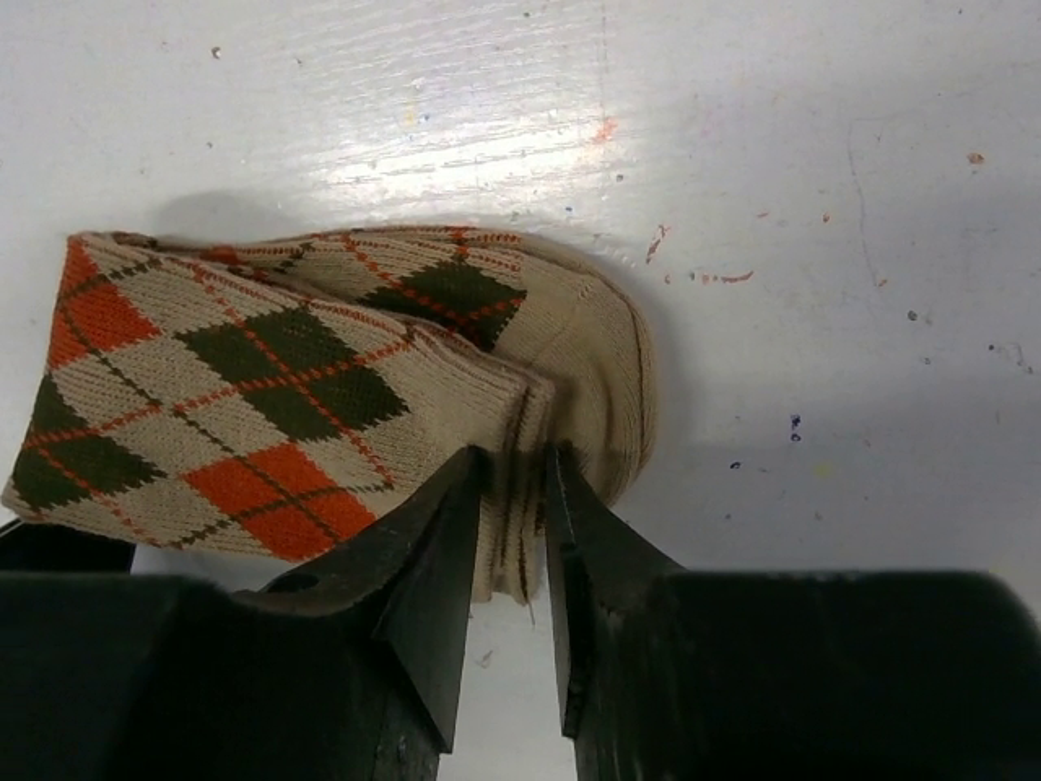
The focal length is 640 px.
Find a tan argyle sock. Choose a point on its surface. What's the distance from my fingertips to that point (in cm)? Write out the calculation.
Where the fingertips would meet: pixel (510, 466), depth ≈ 14.9 cm
Tan argyle sock: pixel (248, 397), depth ≈ 15.9 cm
Forward = object depth - fingertip depth = 15.9 - 14.9 = 1.0 cm
Right of the fingertips ≈ -6.6 cm
Down from the fingertips ≈ -1.6 cm
Straight-line distance = √(forward² + right² + down²) = √(1.0² + (-6.6)² + (-1.6)²) = 6.9 cm
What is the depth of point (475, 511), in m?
0.15
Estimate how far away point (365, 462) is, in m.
0.16
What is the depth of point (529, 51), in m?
0.14
